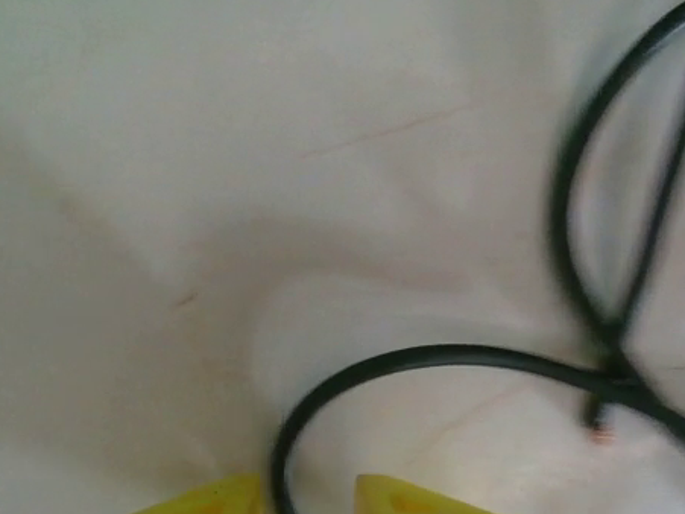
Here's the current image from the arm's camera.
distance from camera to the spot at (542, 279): 9.5 cm
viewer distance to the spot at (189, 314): 8.9 cm
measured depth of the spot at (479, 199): 9.2 cm
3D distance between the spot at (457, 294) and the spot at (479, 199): 1.5 cm
